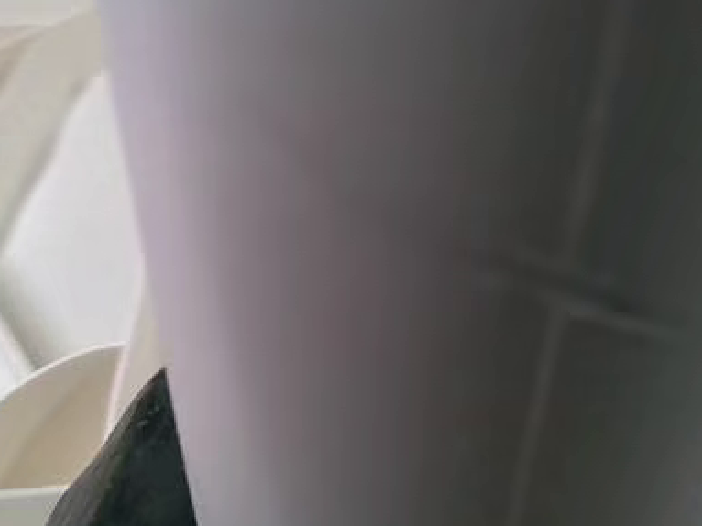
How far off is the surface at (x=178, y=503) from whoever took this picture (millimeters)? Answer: I'd say 61 millimetres.
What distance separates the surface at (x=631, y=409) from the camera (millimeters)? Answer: It's about 54 millimetres away.
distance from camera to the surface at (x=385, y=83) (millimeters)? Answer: Roughly 45 millimetres.
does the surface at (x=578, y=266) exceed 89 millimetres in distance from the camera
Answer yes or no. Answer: no
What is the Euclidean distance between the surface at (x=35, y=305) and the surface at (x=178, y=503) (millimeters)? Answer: About 177 millimetres.
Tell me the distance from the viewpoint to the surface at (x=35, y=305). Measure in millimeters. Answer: About 219 millimetres.
